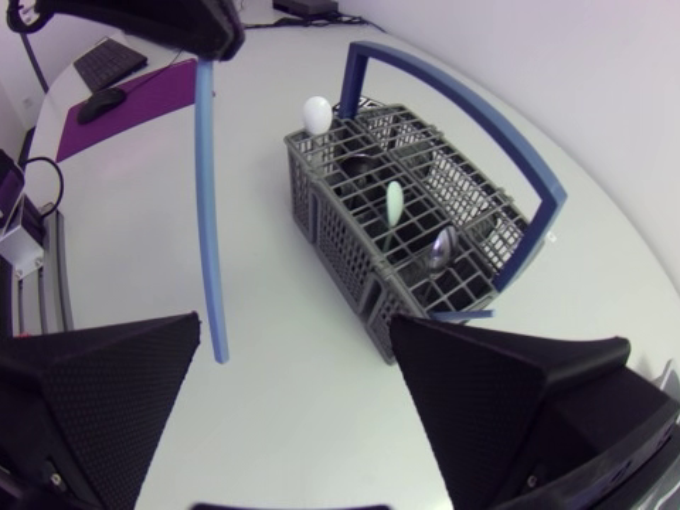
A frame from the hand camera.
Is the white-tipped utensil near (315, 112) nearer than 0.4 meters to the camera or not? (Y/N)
Y.
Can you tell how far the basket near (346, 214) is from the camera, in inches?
Around 9.4 inches.
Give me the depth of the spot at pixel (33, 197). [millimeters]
About 371 millimeters from the camera.
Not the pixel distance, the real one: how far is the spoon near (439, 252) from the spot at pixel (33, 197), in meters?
Somewhere around 0.635 meters.
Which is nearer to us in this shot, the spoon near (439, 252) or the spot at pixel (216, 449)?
The spoon near (439, 252) sits closer.
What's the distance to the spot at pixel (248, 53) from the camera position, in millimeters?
Estimated at 645 millimeters.
